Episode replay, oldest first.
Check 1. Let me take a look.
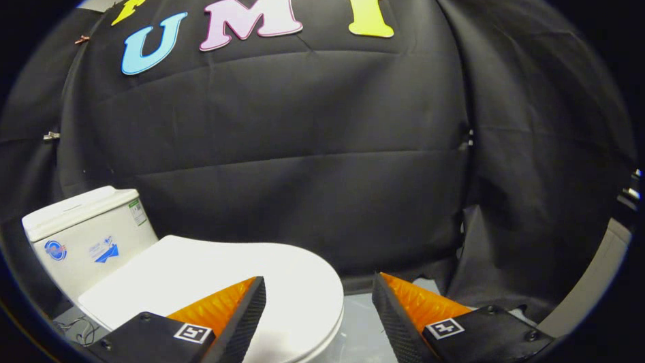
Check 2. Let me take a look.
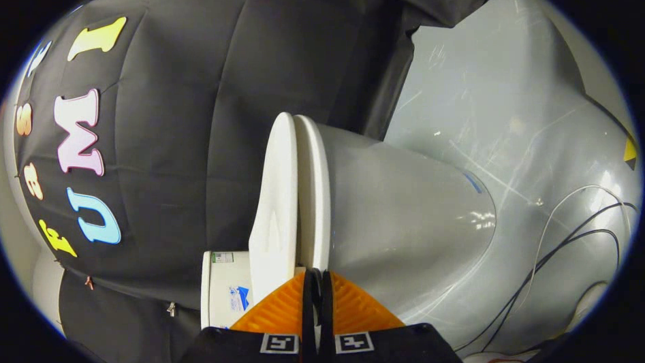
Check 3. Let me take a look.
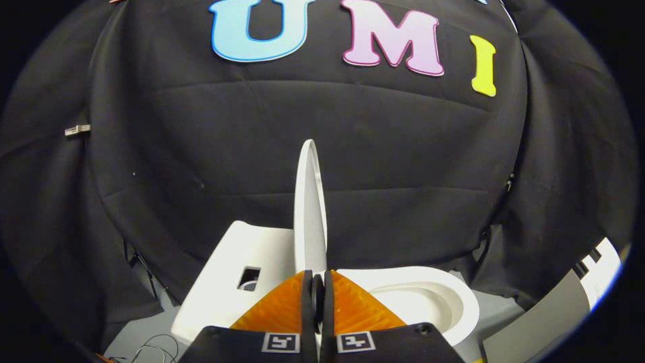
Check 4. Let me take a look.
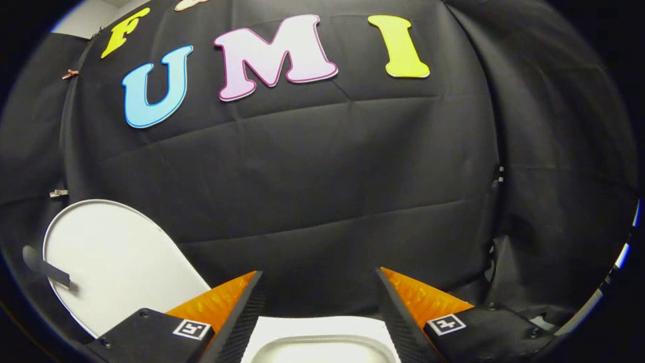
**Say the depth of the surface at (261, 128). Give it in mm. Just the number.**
592

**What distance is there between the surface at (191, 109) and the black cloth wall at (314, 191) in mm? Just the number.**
476

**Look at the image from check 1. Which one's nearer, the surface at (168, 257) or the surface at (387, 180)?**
surface at (168, 257)

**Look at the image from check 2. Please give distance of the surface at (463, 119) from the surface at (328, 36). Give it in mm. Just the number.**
475

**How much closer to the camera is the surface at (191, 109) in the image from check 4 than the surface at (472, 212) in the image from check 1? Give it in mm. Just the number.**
149

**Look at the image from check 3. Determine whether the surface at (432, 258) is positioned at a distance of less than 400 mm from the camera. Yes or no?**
No.

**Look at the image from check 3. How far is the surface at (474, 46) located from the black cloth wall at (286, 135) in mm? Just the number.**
842

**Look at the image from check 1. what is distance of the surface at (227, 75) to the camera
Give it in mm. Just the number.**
582

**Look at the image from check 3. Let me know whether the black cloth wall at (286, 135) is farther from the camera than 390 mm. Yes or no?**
Yes.

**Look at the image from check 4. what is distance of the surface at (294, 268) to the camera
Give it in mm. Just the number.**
643

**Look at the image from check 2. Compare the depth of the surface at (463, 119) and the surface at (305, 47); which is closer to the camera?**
surface at (463, 119)

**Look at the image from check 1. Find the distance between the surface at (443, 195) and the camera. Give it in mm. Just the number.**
727

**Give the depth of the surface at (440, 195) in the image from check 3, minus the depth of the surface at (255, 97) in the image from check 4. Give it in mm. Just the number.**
218

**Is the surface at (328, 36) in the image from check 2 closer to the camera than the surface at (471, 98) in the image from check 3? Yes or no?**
Yes.

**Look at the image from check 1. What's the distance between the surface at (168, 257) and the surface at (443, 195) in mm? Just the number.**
844

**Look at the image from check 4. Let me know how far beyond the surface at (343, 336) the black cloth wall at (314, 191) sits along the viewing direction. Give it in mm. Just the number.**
278

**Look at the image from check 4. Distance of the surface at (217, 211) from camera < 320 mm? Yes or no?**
No.

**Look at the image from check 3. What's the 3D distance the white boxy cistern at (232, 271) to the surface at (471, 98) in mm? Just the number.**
964

